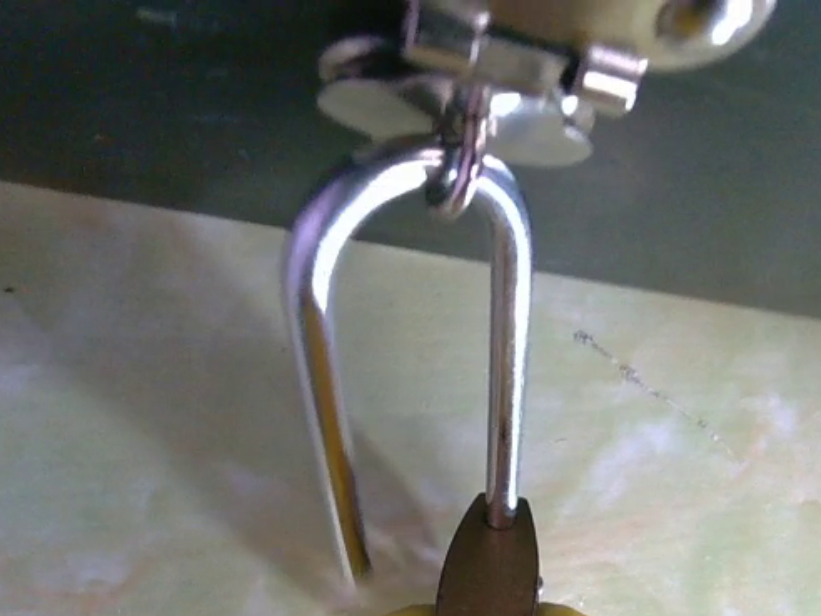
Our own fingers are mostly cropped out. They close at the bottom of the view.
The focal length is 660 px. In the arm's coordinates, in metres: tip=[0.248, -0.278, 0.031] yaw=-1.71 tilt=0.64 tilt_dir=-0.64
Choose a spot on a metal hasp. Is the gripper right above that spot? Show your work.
Metal hasp: pixel (473, 75)
Going straight down, the gripper lands at: (479, 605)
Offset right in the picture ~ -0.016 m
Offset up in the picture ~ 0.054 m
Picture right, in the arm's axes = (cos(yaw), sin(yaw)) = (cos(-1.71), sin(-1.71)) = (-0.139, -0.990)
Picture up, in the arm's axes = (-sin(yaw), cos(yaw)) = (0.990, -0.139)
Move = offset right * picture right + offset up * picture up = -0.016 * (-0.139, -0.990) + 0.054 * (0.990, -0.139) = (0.056, 0.008) m
Target = tip + move = (0.248, -0.278) + (0.056, 0.008) = (0.304, -0.270) m
Length of the move = sqrt(0.056**2 + 0.008**2) = 0.057 m
Lined up (within 0.02 m)? 0.057 >= 0.02, so no
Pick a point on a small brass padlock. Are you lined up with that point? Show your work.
Small brass padlock: pixel (489, 576)
Going straight down, the gripper lands at: (479, 605)
Offset right in the picture ~ -0.001 m
Offset up in the picture ~ 0.006 m
Picture right, in the arm's axes = (cos(yaw), sin(yaw)) = (cos(-1.71), sin(-1.71)) = (-0.139, -0.990)
Picture up, in the arm's axes = (-sin(yaw), cos(yaw)) = (0.990, -0.139)
Move = offset right * picture right + offset up * picture up = -0.001 * (-0.139, -0.990) + 0.006 * (0.990, -0.139) = (0.006, 0.000) m
Target = tip + move = (0.248, -0.278) + (0.006, 0.000) = (0.254, -0.278) m
Length of the move = sqrt(0.006**2 + 0.000**2) = 0.006 m
Lined up (within 0.02 m)? 0.006 < 0.02, so yes
